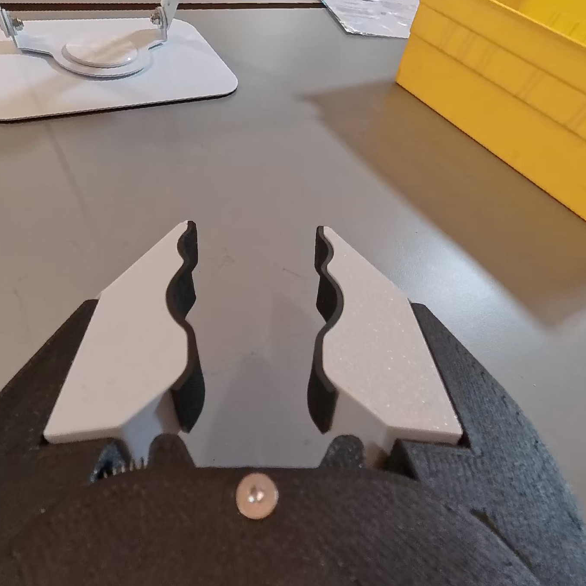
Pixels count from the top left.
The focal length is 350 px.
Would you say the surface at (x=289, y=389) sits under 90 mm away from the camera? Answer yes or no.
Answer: No
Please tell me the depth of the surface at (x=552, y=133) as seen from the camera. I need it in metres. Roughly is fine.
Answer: I'd estimate 0.30 m.
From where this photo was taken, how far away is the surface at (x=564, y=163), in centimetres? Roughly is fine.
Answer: I'd estimate 31 cm.
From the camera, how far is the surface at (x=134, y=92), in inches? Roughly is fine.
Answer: Roughly 11 in from the viewpoint.
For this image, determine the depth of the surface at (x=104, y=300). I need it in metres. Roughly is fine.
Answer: About 0.09 m from the camera.
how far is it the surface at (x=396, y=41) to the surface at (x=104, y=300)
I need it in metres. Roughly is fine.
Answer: It comes to 0.55 m.
